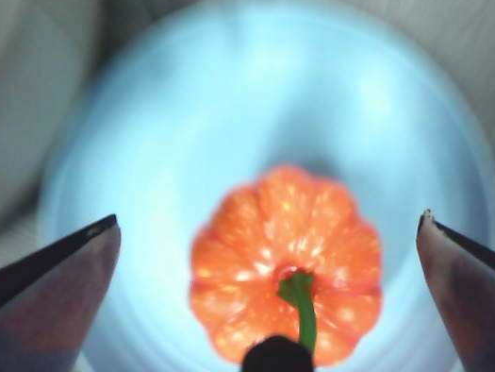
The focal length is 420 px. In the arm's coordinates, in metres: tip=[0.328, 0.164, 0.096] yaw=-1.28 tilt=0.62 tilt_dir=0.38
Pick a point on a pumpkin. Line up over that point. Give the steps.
Pumpkin: at (285, 264)
Where the gripper would land: (273, 229)
Offset right in the image ≈ 0.004 m
Offset up in the image ≈ -0.013 m
Image right, in the arm's axes = (cos(yaw), sin(yaw)) = (cos(-1.28), sin(-1.28)) = (0.287, -0.958)
Image up, in the arm's axes = (-sin(yaw), cos(yaw)) = (0.958, 0.287)
Move = offset right × image right + offset up × image up = 0.004 × (0.287, -0.958) + (-0.013) × (0.958, 0.287) = (-0.011, -0.008) m
Target = tip + move = (0.328, 0.164) + (-0.011, -0.008) = (0.317, 0.156) m
Distance to move = √((-0.011)² + (-0.008)²) = 0.014 m
Lined up before moving (within 0.02 m)? 0.014 < 0.02, so yes
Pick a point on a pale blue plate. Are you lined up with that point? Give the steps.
Pale blue plate: at (243, 89)
Where the gripper would land: (273, 229)
Offset right in the image ≈ -0.018 m
Offset up in the image ≈ 0.074 m
Image right, in the arm's axes = (cos(yaw), sin(yaw)) = (cos(-1.28), sin(-1.28)) = (0.287, -0.958)
Image up, in the arm's axes = (-sin(yaw), cos(yaw)) = (0.958, 0.287)
Move = offset right × image right + offset up × image up = -0.018 × (0.287, -0.958) + 0.074 × (0.958, 0.287) = (0.066, 0.038) m
Target = tip + move = (0.328, 0.164) + (0.066, 0.038) = (0.394, 0.202) m
Distance to move = √(0.066² + 0.038²) = 0.076 m
Lined up (within 0.02 m)? 0.076 ≥ 0.02, so no
